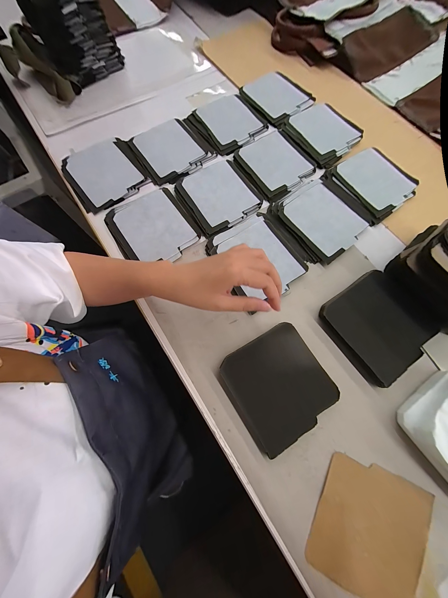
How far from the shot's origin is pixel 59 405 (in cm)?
21.6

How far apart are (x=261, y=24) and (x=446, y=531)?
109.7 centimetres

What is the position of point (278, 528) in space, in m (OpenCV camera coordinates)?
(0.067, 0.285, 0.267)

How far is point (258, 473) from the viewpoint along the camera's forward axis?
28.6 centimetres

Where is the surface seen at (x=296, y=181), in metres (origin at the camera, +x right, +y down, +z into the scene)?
(0.143, -0.232, 0.427)

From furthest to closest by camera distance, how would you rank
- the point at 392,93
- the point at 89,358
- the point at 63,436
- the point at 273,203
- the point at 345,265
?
the point at 392,93, the point at 273,203, the point at 345,265, the point at 89,358, the point at 63,436

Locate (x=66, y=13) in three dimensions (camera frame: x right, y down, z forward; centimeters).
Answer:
(-29.6, -53.7, 40.5)

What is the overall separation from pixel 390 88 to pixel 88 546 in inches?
37.14

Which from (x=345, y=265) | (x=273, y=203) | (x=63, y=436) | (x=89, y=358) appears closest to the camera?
(x=63, y=436)

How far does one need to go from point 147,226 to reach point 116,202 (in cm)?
8.5

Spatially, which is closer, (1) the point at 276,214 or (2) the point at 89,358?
(2) the point at 89,358

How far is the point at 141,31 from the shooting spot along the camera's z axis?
58.4 cm

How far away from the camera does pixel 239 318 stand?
13.80 inches

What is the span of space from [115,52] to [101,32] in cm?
4.2

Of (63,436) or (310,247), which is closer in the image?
(63,436)

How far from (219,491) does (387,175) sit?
132.0cm

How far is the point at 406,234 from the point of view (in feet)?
1.312

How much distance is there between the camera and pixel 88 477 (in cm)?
21.5

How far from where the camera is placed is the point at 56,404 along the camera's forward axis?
21.4cm

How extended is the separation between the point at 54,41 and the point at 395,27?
2.678 feet

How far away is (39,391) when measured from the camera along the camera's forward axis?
0.203m

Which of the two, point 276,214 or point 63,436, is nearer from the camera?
point 63,436

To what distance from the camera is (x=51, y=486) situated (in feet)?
0.615
